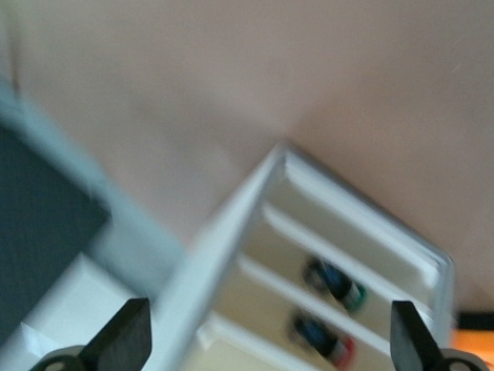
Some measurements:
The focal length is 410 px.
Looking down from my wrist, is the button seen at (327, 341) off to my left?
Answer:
nope
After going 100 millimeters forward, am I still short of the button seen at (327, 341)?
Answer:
yep
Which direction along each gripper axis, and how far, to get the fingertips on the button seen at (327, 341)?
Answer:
right: 45 millimeters, down: 157 millimeters and forward: 280 millimeters
